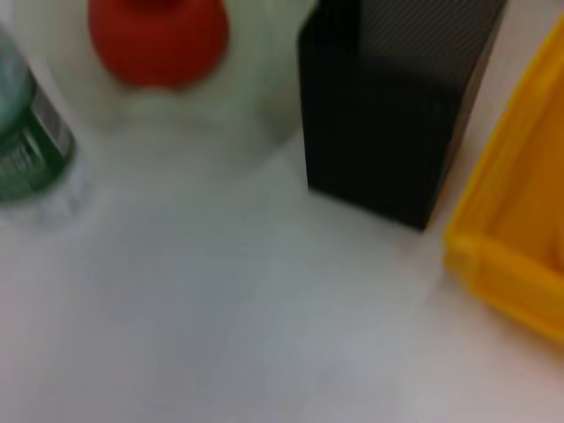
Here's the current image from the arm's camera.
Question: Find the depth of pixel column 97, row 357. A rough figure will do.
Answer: approximately 0.27 m

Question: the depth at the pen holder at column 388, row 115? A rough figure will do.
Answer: approximately 0.23 m

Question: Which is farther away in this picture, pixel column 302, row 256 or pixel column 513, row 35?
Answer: pixel column 513, row 35

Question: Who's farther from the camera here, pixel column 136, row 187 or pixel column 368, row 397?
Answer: pixel column 136, row 187

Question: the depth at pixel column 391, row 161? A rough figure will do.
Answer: approximately 0.26 m

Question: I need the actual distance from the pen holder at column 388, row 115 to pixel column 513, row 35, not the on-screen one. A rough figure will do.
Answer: approximately 0.18 m

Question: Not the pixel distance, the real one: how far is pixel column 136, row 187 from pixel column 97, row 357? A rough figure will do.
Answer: approximately 0.10 m

